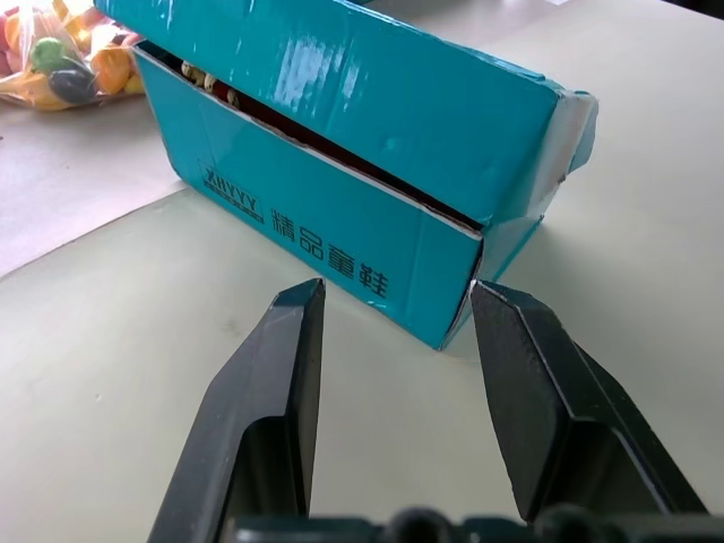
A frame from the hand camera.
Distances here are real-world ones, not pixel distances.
- distance pixel x=152, y=187 and pixel x=484, y=68
Reply in plain English.
- It's about 8.7 in.
- whether pixel x=393, y=354 is farther from the viewer than pixel x=152, y=187
Write 1 for yes and 0 for no.
- 0
- the depth at pixel x=227, y=174? Reply in plain English.
- Around 9.1 in.
- Is pixel x=541, y=25 more in the foreground than pixel x=501, y=216? Write 1 for yes and 0 for no.
- 0
- Check whether pixel x=412, y=183 lies at a greater depth than pixel x=484, y=68. Write 1 for yes and 0 for no.
- 1
